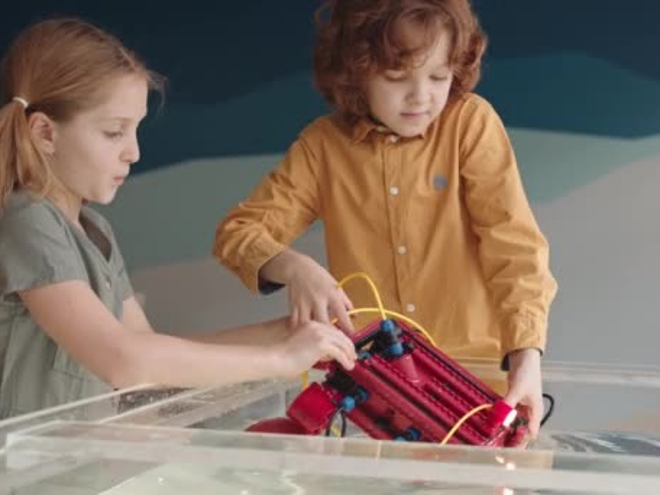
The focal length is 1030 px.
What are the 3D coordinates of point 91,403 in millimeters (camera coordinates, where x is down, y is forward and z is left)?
(162, 1080, 247)

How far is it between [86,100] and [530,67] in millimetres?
2555

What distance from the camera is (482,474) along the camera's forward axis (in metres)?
0.72

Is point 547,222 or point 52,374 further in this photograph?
point 547,222

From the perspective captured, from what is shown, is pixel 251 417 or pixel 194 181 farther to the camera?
pixel 194 181

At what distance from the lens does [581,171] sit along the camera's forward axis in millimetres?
3704

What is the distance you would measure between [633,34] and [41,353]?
9.41 ft

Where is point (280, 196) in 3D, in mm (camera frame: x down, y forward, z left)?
(-84, 1693, 82)

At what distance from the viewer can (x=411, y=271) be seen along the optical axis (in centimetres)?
166

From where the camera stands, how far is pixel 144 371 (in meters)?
1.19

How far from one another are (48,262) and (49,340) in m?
0.12

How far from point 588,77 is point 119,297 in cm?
254

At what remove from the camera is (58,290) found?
127cm

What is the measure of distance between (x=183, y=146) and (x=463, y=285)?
8.76 feet

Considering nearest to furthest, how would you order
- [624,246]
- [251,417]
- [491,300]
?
[251,417]
[491,300]
[624,246]

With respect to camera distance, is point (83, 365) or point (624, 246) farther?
point (624, 246)

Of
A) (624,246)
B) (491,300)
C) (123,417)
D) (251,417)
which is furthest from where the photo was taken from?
(624,246)

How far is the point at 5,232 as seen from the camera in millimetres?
1337

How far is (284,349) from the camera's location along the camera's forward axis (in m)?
1.22

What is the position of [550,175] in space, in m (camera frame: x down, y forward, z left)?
(-0.26, 3.72, -0.80)

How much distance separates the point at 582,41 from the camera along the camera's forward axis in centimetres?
370

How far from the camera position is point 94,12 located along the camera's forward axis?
4.33 metres

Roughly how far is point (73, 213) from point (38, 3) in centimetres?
316
